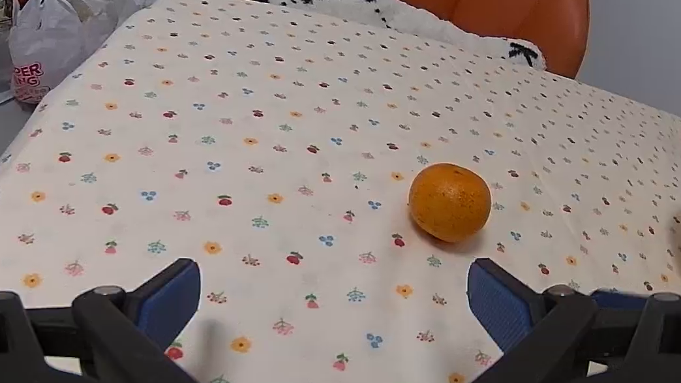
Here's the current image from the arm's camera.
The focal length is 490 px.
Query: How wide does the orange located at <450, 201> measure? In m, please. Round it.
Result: Roughly 0.04 m.
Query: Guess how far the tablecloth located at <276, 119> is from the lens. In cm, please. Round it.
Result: Roughly 31 cm from the viewpoint.
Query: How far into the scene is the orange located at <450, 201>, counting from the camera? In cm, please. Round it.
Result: Its depth is about 23 cm.
